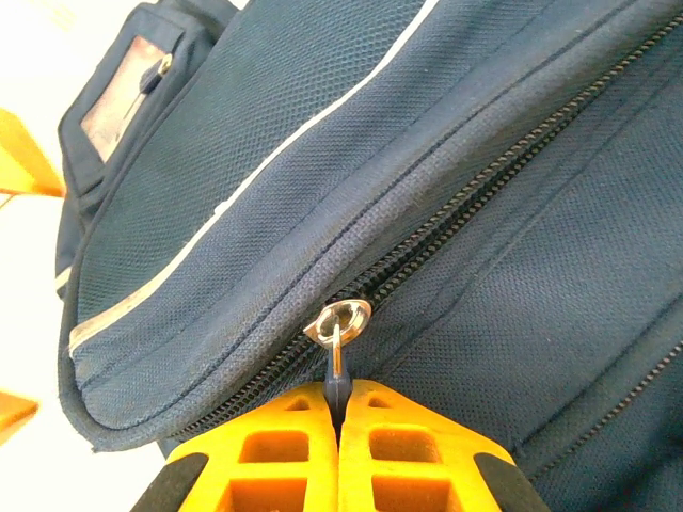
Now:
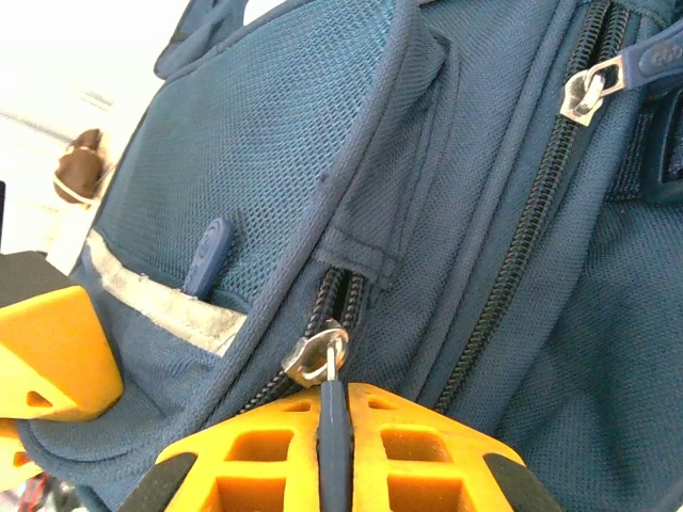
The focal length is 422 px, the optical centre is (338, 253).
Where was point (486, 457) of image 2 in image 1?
on the gripper
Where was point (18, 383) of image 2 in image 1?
out of view
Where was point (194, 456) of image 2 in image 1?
on the gripper
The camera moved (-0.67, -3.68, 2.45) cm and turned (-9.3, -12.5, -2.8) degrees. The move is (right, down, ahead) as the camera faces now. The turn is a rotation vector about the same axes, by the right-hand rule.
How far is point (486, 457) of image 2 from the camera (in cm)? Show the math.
In image 1: it moves with the camera, so can't triangulate
Estimated depth ≈ 6.2 cm
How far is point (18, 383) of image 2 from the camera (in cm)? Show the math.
In image 1: out of view, so can't triangulate
Estimated depth ≈ 10.5 cm
